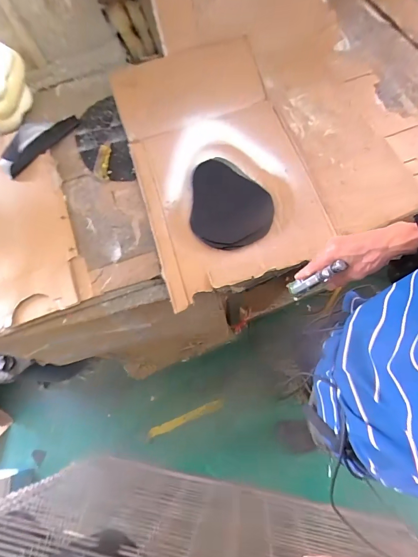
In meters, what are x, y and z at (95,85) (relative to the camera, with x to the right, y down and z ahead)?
(-0.379, -0.645, 1.022)

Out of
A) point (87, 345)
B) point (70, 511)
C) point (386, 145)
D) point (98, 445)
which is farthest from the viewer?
point (98, 445)

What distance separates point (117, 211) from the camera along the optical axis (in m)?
0.90

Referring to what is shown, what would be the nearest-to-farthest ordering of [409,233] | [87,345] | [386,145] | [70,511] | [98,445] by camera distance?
[409,233], [70,511], [386,145], [87,345], [98,445]

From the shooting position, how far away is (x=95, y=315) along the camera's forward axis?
2.713 feet

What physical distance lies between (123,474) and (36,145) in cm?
115.6

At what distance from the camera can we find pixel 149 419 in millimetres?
1456

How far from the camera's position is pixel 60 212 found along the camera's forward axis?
0.89m

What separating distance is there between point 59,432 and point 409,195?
173.3 centimetres

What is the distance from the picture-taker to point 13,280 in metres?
0.82

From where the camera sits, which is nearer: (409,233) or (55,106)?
(409,233)

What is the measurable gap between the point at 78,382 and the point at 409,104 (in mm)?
1752

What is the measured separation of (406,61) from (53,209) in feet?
4.14

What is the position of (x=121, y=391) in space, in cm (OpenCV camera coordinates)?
(-43.4, 56.2, 152.1)

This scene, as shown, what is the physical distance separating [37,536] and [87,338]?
480 millimetres

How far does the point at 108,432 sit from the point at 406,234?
1.53 metres

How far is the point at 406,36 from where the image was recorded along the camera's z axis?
115.8cm

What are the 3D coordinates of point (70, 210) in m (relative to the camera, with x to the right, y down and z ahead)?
(-0.414, -0.203, 0.915)

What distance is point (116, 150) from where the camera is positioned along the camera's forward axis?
0.98 m

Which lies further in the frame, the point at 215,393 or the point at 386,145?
the point at 215,393

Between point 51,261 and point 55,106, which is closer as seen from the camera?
point 51,261

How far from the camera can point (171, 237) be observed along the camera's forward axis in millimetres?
843

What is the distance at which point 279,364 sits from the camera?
4.920 ft
